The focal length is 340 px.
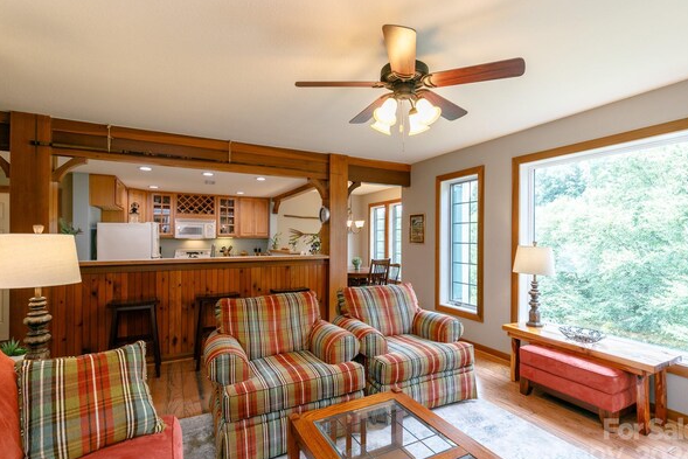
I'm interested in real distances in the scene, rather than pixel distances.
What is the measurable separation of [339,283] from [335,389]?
229cm

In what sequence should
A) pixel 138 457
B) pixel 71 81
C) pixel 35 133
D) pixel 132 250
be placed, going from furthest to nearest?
pixel 132 250 > pixel 35 133 > pixel 71 81 > pixel 138 457

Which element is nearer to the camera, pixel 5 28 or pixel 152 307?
pixel 5 28

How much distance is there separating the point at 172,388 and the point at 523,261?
3.31m

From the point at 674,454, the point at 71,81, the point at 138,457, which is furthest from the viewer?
the point at 71,81

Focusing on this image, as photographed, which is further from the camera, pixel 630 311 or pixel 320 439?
pixel 630 311

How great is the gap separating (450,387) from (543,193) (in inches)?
84.8

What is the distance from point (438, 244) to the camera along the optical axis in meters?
4.51

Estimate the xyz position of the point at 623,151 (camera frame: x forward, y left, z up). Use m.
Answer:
(2.77, -2.31, 0.65)

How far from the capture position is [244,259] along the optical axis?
12.9 feet

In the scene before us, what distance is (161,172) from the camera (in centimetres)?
507

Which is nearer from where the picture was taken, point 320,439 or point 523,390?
point 320,439

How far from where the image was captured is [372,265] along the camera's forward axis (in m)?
5.76

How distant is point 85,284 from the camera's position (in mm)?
3270

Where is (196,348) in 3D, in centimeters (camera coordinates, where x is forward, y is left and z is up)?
(352, 153, -124)

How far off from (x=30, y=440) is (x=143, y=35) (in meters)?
1.92

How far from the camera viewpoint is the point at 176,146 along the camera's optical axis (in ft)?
11.9

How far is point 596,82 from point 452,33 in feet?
4.28

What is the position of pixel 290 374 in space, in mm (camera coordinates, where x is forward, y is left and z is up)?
(2056, 328, -889)

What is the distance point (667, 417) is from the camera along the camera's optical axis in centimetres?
236

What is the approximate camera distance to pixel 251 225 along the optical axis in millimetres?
7715

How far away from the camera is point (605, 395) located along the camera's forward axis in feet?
7.29

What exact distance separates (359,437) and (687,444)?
7.20 ft
